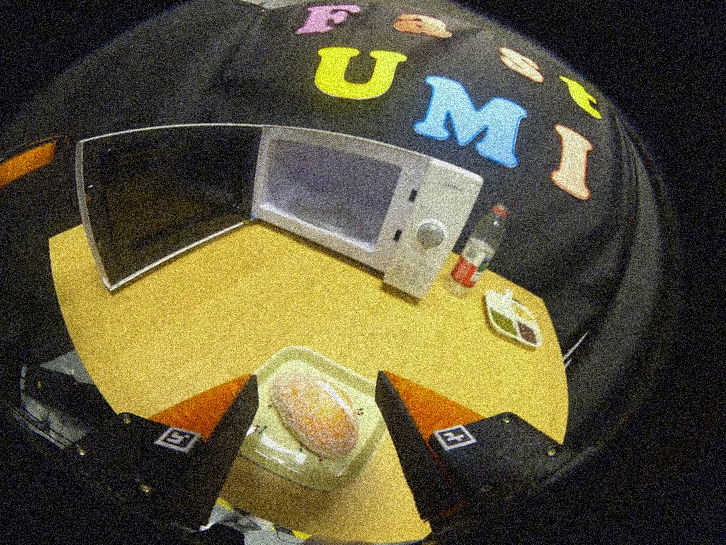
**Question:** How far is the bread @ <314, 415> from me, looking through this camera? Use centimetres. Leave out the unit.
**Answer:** 16.8

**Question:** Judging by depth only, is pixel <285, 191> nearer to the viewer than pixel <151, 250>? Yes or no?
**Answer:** No

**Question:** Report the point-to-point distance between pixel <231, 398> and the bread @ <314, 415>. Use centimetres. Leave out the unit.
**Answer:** 9.7

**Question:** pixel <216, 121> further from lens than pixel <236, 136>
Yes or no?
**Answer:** Yes

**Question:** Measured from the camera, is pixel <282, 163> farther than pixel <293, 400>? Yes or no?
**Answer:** Yes

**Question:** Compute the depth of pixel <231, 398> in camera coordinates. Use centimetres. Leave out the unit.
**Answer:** 9.9

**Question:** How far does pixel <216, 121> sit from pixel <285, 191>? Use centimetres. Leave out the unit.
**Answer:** 68.7

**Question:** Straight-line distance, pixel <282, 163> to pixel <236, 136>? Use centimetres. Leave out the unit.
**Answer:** 13.3

